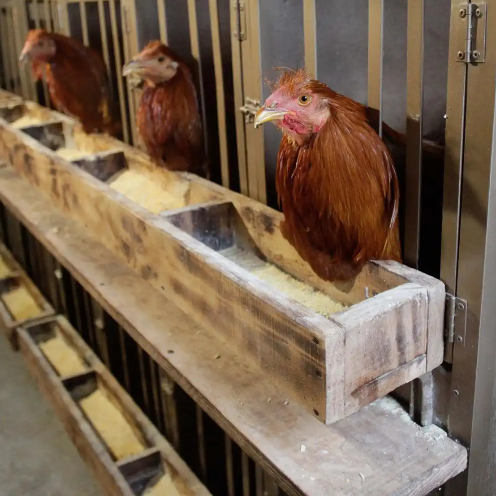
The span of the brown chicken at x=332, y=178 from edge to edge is 14.7 cm.
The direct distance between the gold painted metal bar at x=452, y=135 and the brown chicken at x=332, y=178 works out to 16.8 cm.
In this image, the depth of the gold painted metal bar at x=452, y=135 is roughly 98.2 cm.
